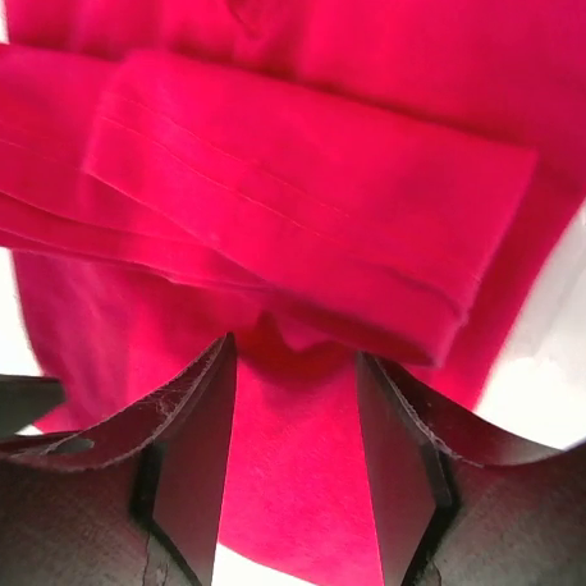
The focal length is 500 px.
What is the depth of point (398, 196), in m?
0.12
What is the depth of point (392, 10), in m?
0.11
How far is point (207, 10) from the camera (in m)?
0.13
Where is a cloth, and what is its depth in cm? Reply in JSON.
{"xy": [319, 164], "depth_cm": 12.2}
